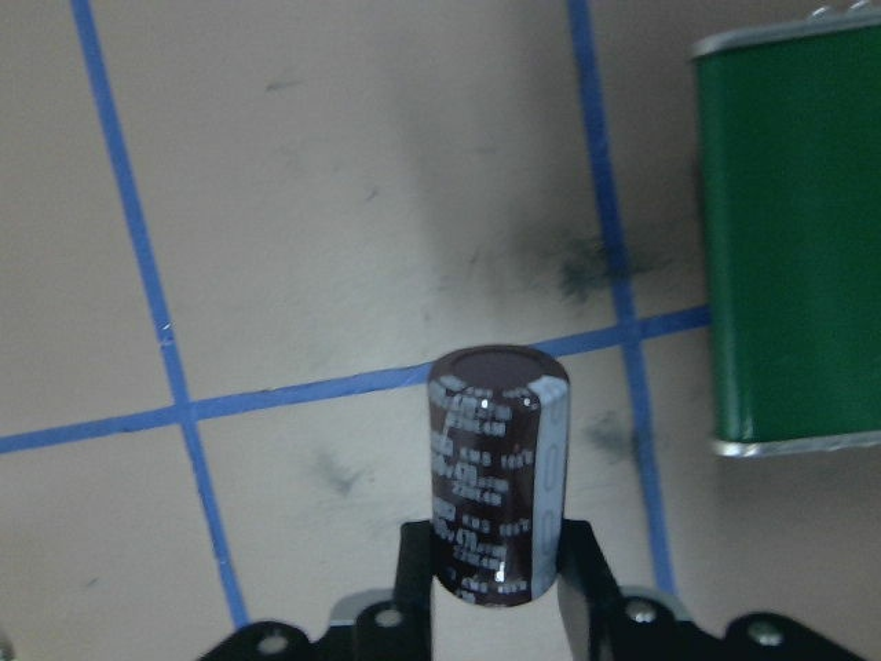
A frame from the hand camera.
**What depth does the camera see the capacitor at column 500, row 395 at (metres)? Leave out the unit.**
0.13

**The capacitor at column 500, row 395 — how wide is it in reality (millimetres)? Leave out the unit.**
29

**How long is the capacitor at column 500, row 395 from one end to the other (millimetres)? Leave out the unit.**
57

